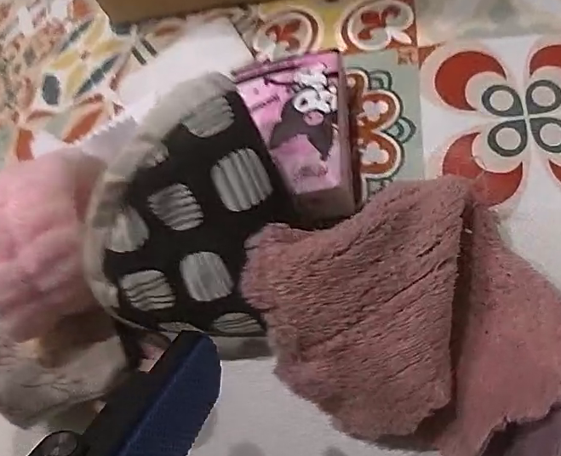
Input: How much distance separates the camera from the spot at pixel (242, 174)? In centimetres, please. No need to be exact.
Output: Roughly 16 cm.
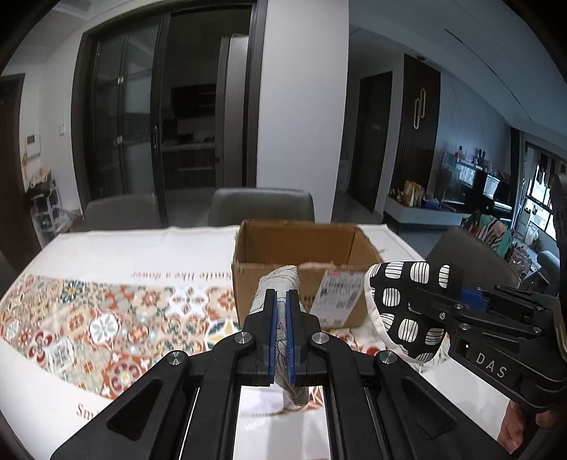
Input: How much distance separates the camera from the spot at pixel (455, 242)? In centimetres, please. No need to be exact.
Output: Roughly 54 cm.
